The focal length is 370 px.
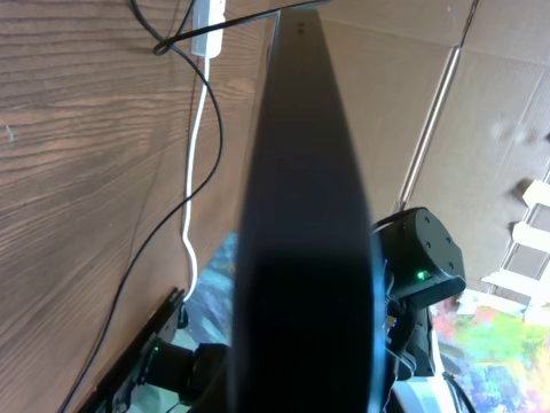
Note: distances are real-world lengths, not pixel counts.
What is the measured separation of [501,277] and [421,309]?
860 millimetres

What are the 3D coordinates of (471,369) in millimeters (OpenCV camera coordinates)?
(606, 503, 1136)

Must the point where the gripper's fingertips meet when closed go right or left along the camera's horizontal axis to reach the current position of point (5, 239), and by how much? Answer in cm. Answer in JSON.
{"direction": "left", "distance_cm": 19.8}

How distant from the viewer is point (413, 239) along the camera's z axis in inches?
10.57

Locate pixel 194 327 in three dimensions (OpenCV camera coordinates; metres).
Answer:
(-0.273, 0.409, 1.258)

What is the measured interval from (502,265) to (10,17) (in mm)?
1128

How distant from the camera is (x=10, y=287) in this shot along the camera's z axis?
289mm

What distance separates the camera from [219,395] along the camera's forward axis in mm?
69

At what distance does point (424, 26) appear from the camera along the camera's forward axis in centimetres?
83.7

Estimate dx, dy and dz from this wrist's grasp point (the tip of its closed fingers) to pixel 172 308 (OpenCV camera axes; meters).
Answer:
(-0.179, 0.144, 0.557)

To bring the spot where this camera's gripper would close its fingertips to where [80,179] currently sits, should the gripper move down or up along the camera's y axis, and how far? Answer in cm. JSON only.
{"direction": "up", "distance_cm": 5.9}

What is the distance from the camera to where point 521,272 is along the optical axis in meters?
0.995

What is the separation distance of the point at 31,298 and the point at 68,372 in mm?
135

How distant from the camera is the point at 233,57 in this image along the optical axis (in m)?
0.701

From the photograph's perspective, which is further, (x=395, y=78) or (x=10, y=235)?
(x=395, y=78)

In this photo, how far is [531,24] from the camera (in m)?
0.803

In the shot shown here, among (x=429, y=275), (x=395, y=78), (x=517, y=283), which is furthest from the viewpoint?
(x=517, y=283)

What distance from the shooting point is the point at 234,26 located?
66.6 cm

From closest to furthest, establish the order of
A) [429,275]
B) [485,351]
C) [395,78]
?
[429,275] → [395,78] → [485,351]

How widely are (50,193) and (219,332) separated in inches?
40.70

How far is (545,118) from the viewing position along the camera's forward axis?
2.811ft

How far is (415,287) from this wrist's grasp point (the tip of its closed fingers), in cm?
22.3

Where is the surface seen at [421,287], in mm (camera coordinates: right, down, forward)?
(114, 63, 290)

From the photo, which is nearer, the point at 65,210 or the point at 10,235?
the point at 10,235

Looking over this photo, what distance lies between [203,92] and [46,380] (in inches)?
16.37

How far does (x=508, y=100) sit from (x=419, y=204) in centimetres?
31.4
